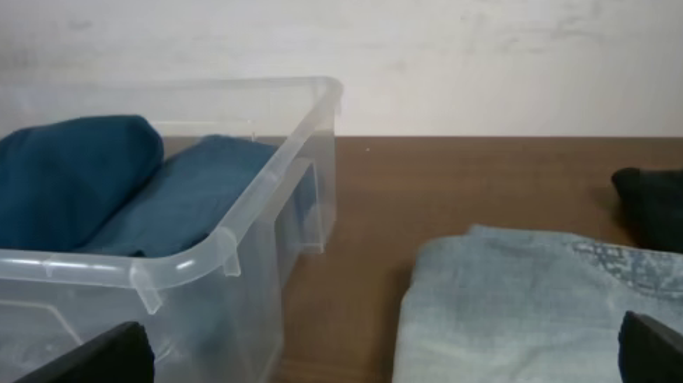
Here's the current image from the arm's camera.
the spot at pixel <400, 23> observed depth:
56 cm
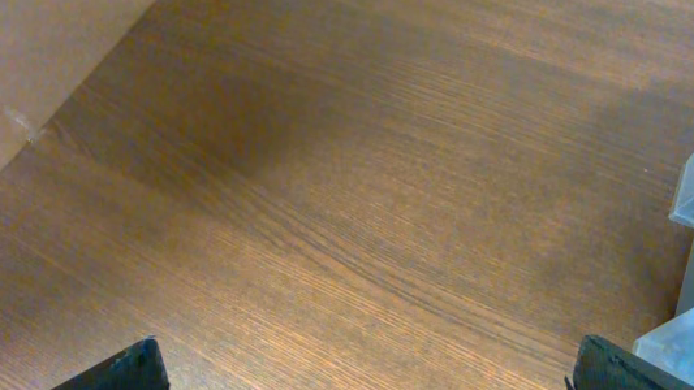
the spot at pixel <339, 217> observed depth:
37 cm
